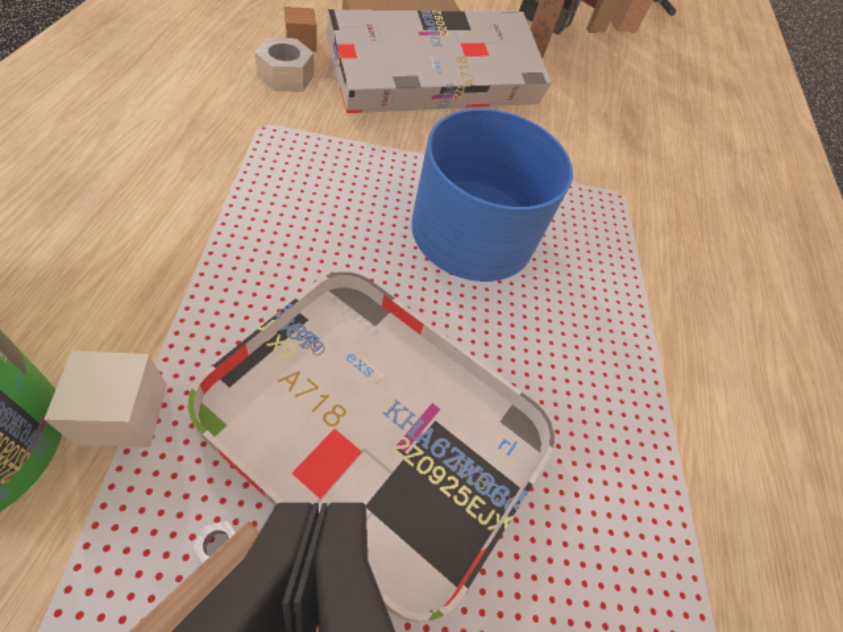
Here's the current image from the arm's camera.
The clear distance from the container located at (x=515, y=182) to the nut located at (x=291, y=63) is 140mm.
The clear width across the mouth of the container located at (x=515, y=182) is 83mm.
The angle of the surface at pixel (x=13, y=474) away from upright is 2 degrees.
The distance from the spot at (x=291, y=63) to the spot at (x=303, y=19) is 59mm.
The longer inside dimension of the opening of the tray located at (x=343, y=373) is 150mm.
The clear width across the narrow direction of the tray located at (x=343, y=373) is 114mm.
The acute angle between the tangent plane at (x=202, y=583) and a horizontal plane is 0 degrees.
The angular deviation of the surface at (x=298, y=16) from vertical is 88 degrees.
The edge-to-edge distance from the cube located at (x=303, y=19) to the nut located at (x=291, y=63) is 17mm.
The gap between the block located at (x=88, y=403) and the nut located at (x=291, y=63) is 251mm.
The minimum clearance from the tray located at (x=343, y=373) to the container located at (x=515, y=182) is 47mm.
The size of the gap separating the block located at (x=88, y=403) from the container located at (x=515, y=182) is 165mm.
